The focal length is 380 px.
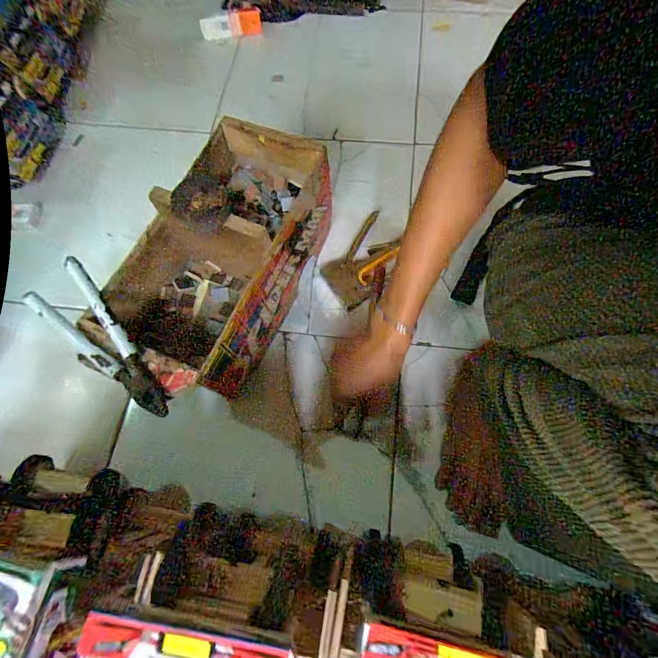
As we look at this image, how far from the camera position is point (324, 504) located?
0.48 m

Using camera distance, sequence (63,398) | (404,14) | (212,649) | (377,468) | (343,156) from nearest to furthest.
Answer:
(212,649)
(377,468)
(63,398)
(343,156)
(404,14)

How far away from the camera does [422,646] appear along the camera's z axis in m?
0.17

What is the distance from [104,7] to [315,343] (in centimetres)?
78.1

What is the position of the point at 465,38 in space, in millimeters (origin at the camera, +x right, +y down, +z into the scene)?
(297, -633, 830)

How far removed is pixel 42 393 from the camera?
1.829 feet

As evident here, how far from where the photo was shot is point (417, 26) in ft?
2.62

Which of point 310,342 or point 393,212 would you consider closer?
point 310,342

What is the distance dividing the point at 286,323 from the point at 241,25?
2.121ft

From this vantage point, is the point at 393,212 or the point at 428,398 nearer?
the point at 428,398

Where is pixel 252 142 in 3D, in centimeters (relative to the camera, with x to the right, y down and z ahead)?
(-10.3, -25.3, 51.6)

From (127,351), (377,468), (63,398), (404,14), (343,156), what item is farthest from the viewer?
(404,14)

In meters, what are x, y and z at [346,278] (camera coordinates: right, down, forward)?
(0.028, -0.079, 0.596)

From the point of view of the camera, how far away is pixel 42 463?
45.0cm

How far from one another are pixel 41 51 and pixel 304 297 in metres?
0.67

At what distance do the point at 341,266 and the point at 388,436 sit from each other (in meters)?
0.27

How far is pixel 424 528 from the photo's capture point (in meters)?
0.45

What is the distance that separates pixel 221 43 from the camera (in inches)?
31.69

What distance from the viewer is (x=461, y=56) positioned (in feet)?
2.87

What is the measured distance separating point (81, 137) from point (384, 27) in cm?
64.9

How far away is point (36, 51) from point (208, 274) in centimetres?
55.2

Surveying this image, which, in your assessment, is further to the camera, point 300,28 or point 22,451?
point 300,28

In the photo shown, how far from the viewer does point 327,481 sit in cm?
50.0
